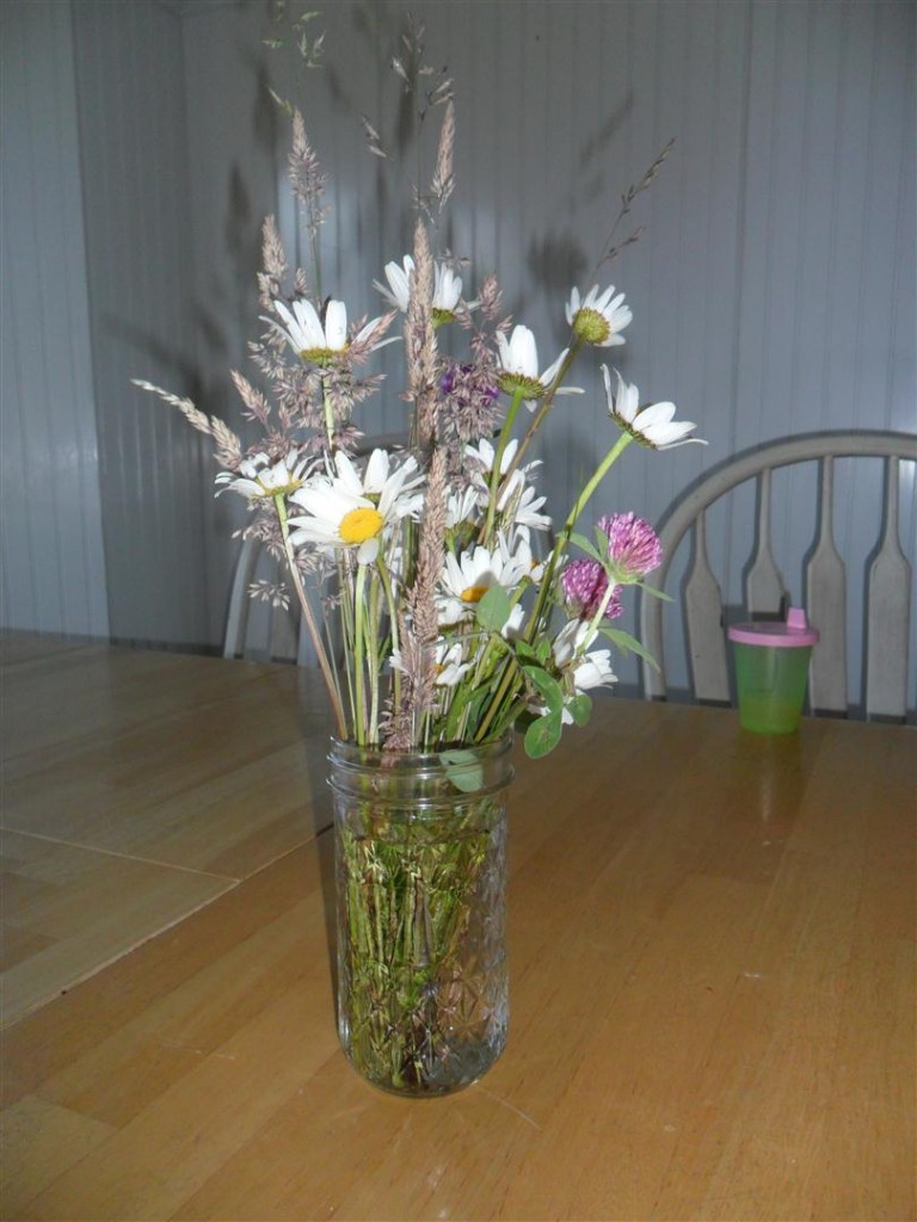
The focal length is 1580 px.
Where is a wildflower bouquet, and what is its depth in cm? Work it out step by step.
Position in the image: (431, 591)
Endpoints: (439, 99), (439, 1088)
Apparent span = 1088 - 99 = 989 px
Actual span ≈ 40.8 cm
Distance from the camera = focal length * actual span / apparent span = 1580 * 40.8 / 989 = 65.2 cm
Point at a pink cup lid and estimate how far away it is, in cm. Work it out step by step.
Position in the image: (776, 631)
Endpoints: (727, 634), (817, 629)
Apparent span = sqrt((817 - 727)^2 + (634 - 629)^2) = 90 px
Actual span ≈ 6.8 cm
Distance from the camera = focal length * actual span / apparent span = 1580 * 6.8 / 90 = 119.4 cm
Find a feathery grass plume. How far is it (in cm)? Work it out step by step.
Position in the image: (422, 343)
Endpoints: (419, 220), (424, 448)
Apparent span = sqrt((424 - 419)^2 + (448 - 220)^2) = 228 px
Actual span ≈ 8.7 cm
Distance from the camera = focal length * actual span / apparent span = 1580 * 8.7 / 228 = 60.3 cm
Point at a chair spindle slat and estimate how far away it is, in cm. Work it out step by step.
Position in the image: (828, 608)
Endpoints: (825, 458), (828, 710)
Apparent span = sqrt((828 - 825)^2 + (710 - 458)^2) = 252 px
Actual span ≈ 24.5 cm
Distance from the camera = focal length * actual span / apparent span = 1580 * 24.5 / 252 = 153.6 cm
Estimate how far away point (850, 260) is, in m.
1.981
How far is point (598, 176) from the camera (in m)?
2.153
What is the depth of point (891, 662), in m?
1.465
